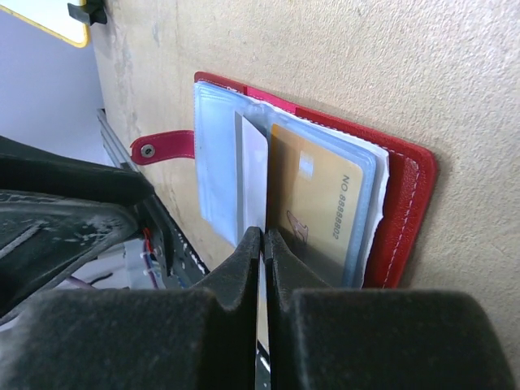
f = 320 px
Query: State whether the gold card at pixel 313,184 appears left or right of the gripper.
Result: right
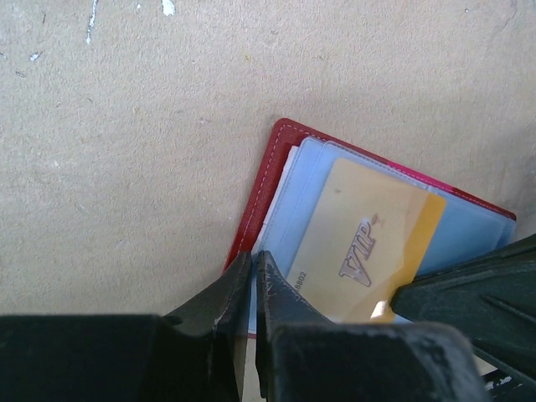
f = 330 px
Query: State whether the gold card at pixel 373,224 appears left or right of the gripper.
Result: right
